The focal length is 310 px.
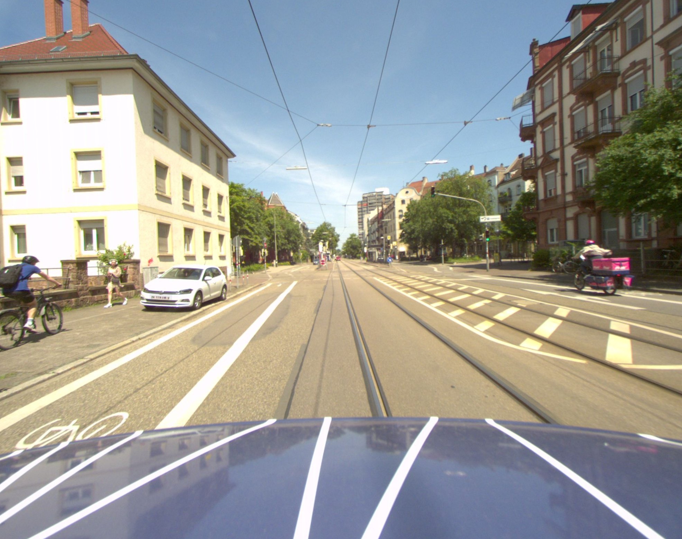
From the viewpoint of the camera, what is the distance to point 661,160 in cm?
1038

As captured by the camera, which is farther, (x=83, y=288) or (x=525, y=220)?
(x=525, y=220)

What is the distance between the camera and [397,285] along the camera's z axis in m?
16.1

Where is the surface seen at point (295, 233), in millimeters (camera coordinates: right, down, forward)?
(-11063, -8537, 73058)

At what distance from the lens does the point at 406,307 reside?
9.62 meters

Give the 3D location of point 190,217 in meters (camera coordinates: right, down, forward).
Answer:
(-9.00, -3.07, 18.15)

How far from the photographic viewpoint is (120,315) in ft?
32.3

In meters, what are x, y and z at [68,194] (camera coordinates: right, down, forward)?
(-11.87, -3.26, 13.06)

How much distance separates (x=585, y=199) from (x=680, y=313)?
17.5 meters

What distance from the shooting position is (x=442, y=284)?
1581cm

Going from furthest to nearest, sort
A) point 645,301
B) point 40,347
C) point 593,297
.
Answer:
1. point 593,297
2. point 645,301
3. point 40,347

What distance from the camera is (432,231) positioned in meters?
47.3

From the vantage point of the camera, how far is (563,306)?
864 centimetres

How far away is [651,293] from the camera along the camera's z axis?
10.3m

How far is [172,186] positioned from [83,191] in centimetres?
391

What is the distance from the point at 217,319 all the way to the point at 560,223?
26.3 meters

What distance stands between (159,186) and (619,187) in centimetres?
1991

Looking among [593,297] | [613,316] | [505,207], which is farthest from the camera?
[505,207]

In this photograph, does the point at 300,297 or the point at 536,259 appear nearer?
the point at 300,297

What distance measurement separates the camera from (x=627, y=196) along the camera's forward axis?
11691mm

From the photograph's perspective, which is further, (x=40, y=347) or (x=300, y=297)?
(x=300, y=297)

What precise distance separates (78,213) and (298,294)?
10175 mm

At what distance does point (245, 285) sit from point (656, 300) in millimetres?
18286
